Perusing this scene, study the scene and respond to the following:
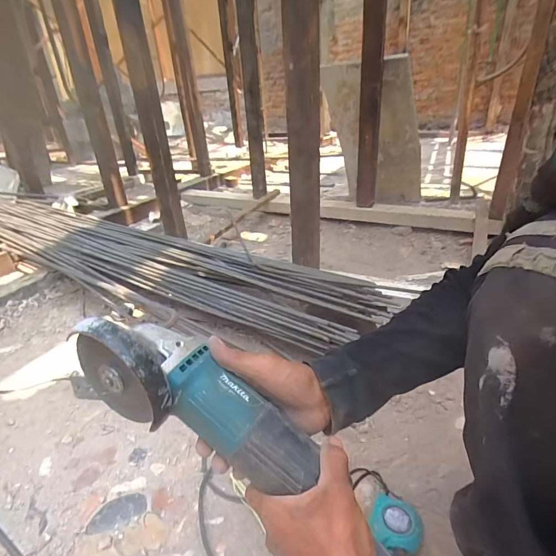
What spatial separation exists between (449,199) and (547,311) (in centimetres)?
158.1

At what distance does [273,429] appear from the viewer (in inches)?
12.26

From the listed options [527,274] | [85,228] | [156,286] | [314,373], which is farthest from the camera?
[85,228]

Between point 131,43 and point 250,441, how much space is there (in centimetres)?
111.7

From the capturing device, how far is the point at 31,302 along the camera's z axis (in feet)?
3.809

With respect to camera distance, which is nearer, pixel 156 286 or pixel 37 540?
pixel 37 540

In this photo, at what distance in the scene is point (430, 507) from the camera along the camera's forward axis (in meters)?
0.533

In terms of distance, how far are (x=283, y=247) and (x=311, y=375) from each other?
3.671ft

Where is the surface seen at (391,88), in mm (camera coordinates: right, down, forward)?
(413, -694, 1306)

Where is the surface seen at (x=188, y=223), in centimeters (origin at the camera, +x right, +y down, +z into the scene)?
(-43.2, -26.6, 173.0)

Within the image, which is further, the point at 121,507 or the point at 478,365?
the point at 121,507

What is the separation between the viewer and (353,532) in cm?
26.4

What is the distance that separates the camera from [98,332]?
0.283m

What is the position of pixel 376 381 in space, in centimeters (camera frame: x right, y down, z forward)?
(9.6, 10.1, 34.9)

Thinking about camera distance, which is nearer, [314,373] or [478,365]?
[478,365]

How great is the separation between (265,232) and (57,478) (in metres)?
1.145

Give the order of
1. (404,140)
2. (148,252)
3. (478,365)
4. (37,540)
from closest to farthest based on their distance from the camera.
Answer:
(478,365), (37,540), (148,252), (404,140)

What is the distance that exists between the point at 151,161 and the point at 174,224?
0.746ft

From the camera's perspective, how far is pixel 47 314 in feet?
3.665

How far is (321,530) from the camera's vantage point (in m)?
0.265

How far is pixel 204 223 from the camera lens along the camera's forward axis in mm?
1755

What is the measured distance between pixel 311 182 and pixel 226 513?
0.724 m

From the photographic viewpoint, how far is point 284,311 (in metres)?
0.808
